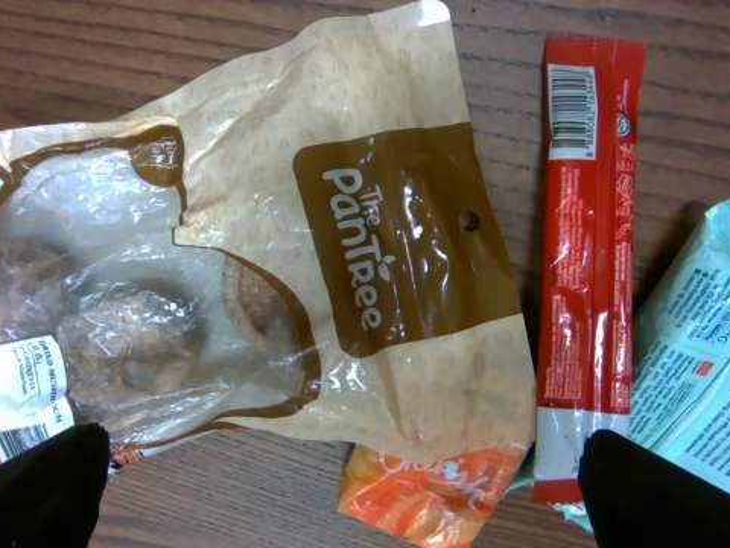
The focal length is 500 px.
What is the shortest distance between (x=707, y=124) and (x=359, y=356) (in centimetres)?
14.1

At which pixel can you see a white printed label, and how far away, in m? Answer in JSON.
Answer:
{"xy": [14, 399], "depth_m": 0.172}

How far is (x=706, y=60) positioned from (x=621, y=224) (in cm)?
6.2

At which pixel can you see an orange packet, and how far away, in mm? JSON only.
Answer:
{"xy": [428, 490], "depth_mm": 180}

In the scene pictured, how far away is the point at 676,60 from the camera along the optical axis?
166 millimetres

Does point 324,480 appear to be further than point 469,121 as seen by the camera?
Yes

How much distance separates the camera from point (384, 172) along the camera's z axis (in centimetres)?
16.0

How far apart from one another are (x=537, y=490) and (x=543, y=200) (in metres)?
0.10

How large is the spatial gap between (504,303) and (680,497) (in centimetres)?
10.2

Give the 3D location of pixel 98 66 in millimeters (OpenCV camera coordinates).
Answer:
(-99, -77, 177)

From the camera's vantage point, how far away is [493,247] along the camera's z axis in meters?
0.17

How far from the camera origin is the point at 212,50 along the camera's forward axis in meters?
0.17

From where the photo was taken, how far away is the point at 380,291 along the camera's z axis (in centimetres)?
16.1

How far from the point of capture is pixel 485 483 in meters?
0.18

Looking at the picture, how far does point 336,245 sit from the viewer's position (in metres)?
0.16

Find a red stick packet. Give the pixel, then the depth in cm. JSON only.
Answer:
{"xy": [587, 259], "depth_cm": 16.4}

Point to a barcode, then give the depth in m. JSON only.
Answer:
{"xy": [572, 113], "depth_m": 0.164}

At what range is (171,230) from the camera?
172mm

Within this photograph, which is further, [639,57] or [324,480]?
[324,480]

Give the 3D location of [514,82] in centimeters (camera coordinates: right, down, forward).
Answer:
(5.1, -6.5, 17.0)

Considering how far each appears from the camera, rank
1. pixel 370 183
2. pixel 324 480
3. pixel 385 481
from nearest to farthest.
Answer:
1. pixel 370 183
2. pixel 385 481
3. pixel 324 480
